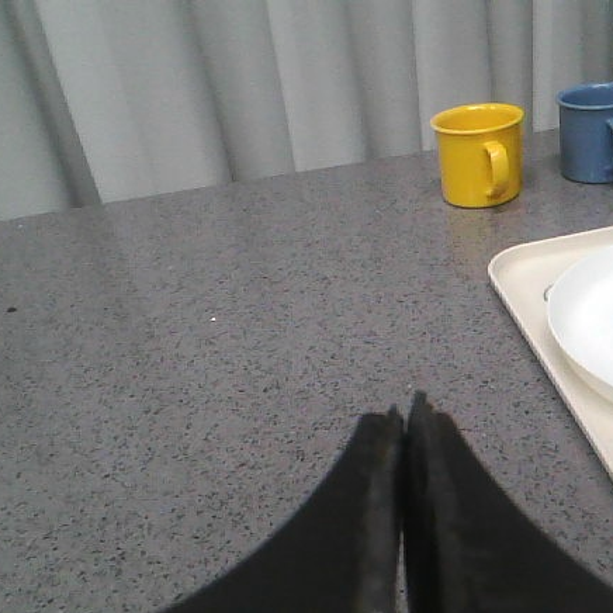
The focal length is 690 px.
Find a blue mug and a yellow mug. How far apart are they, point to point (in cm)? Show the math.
Blue mug: pixel (602, 113), depth ≈ 55.9 cm
Yellow mug: pixel (478, 134), depth ≈ 54.4 cm
Offset in the image plane ≈ 10.3 cm
Depth offset = 55.9 − 54.4 = 1.5 cm
Straight-line distance = √(offset in the image plane² + depth offset²) = √(10.3² + 1.5²) = 10.4 cm
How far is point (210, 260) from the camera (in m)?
0.555
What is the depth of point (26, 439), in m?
0.379
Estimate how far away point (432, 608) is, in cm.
8.1
